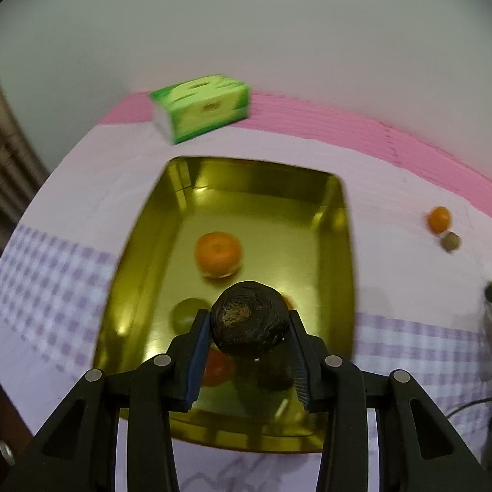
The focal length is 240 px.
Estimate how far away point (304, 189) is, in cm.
23.2
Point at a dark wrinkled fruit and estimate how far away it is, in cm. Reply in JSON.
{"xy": [250, 320], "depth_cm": 9.9}
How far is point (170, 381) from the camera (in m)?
0.069
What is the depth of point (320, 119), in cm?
34.4
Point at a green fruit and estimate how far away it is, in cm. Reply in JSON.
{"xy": [184, 312], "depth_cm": 16.2}
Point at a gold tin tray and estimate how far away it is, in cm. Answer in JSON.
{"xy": [286, 215], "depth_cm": 24.0}
